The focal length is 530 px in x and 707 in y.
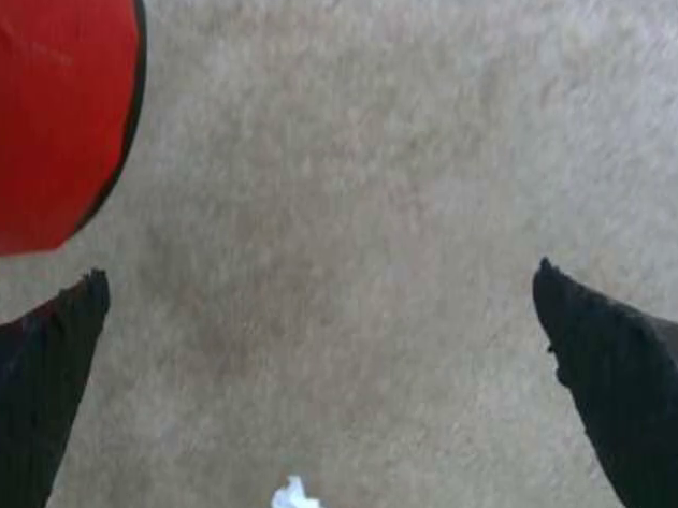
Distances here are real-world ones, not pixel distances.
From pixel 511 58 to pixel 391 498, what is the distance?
9.84 inches

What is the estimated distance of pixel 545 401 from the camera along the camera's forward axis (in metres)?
0.317

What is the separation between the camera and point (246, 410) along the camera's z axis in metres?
0.345

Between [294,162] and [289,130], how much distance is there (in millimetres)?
24

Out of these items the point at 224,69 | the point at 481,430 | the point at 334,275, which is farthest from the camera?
the point at 224,69

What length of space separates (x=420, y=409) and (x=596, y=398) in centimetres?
22.7

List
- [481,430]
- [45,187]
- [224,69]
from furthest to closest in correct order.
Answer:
1. [224,69]
2. [481,430]
3. [45,187]

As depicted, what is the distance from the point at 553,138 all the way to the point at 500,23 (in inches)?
3.32

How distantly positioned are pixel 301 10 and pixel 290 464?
0.286m

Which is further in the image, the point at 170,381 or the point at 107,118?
the point at 170,381

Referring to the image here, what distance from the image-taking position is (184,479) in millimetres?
336

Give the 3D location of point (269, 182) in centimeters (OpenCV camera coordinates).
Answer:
(-5.5, -4.1, 40.4)

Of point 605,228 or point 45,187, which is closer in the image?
point 45,187

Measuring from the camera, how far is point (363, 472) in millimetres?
319

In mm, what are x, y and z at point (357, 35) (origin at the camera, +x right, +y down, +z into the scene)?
(13, -131, 433)

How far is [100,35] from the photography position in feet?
0.818

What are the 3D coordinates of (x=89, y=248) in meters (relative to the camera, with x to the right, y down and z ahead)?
(-0.207, -0.004, 0.414)

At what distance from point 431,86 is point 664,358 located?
1.088 ft

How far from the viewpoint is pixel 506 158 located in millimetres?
374

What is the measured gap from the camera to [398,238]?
36.8 centimetres

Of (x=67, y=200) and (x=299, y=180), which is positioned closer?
(x=67, y=200)

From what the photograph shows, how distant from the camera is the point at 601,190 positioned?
1.163 feet

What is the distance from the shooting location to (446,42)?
416mm
